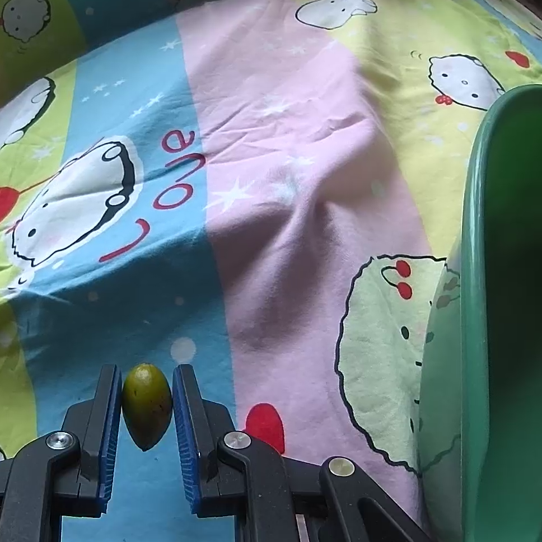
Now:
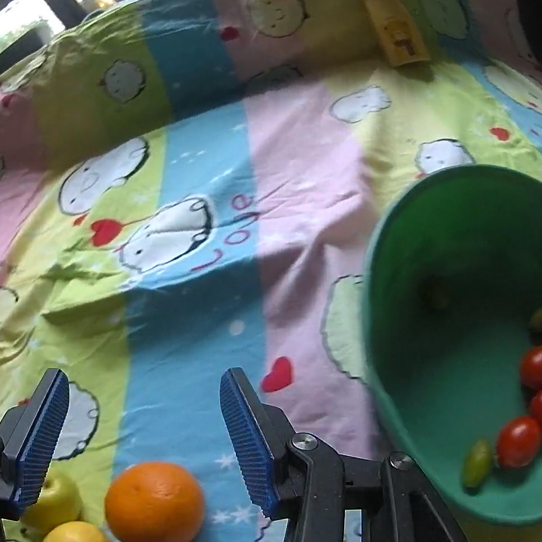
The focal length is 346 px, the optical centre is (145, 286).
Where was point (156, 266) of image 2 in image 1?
[53, 254]
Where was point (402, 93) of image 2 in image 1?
[390, 1]
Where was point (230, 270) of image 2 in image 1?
[165, 257]
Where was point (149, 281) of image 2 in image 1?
[42, 281]
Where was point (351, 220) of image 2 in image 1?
[363, 160]
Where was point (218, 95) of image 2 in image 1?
[143, 16]
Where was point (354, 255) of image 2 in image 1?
[375, 221]
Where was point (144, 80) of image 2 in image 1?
[49, 10]
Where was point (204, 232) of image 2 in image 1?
[122, 192]
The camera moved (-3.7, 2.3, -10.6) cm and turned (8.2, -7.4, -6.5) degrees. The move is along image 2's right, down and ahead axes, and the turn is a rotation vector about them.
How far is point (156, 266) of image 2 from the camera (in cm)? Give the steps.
Same point in image 1: (53, 254)
Lens distortion: small
Without the rotation = (53, 254) rotated by (-8.2, 7.4, 6.5) degrees = (101, 296)
Disparity in x = 101 - 156 = -55 px
Pixels from centre = 101 - 145 = -44 px
Depth = (focal length × move right - pixels from centre × move ahead) / disparity = (346 × (-3.7) - (-44) × (-10.6)) / (-55) = (-1280.2 - 466.4) / (-55) = -1746.6 / (-55) = 31.8 cm
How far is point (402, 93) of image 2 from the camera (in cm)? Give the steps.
Same point in image 1: (390, 1)
Lens distortion: too large to triangulate
Depth ≈ 27.4 cm
